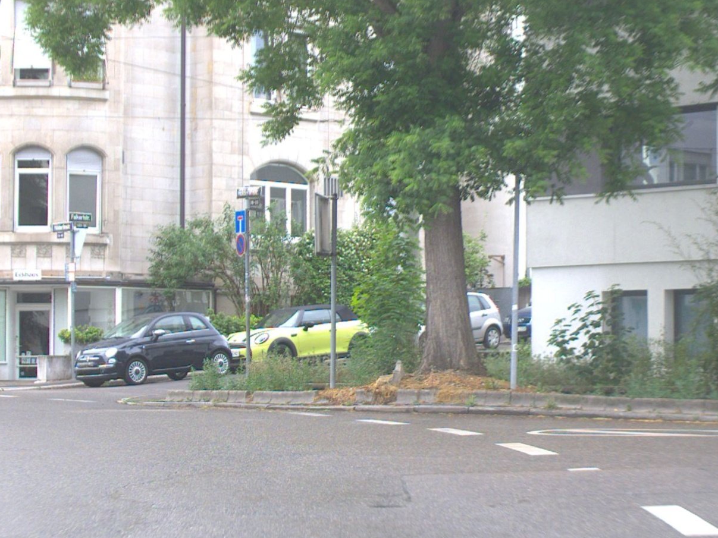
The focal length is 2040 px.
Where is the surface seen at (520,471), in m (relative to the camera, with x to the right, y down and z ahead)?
(1.31, 1.63, 16.50)

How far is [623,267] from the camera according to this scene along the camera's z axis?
36569 millimetres

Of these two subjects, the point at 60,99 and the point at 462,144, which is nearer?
the point at 462,144

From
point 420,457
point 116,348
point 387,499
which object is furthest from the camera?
point 116,348

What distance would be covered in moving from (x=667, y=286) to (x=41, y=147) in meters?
19.6

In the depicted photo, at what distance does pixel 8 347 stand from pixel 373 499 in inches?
1365

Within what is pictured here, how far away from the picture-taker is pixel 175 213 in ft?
171

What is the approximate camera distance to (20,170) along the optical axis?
49.8m

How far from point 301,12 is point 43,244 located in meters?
20.4

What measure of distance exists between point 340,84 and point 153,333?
50.2ft

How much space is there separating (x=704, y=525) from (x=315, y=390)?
1732 centimetres

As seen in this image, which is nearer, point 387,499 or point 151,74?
point 387,499

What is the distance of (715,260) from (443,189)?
1012cm

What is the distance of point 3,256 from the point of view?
49.9 meters

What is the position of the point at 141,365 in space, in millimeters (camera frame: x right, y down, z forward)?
(-4504, 1992, 42096)

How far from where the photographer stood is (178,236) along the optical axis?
5035 centimetres

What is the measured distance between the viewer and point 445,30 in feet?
90.9

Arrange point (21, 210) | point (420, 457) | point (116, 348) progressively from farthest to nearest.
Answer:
point (21, 210), point (116, 348), point (420, 457)

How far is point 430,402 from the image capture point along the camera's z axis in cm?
2748

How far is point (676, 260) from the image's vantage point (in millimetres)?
35757

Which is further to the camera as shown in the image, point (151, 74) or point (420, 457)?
point (151, 74)

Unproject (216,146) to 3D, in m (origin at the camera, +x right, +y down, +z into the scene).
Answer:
(-3.68, -3.13, 52.33)

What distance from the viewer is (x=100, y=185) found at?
55.8 meters
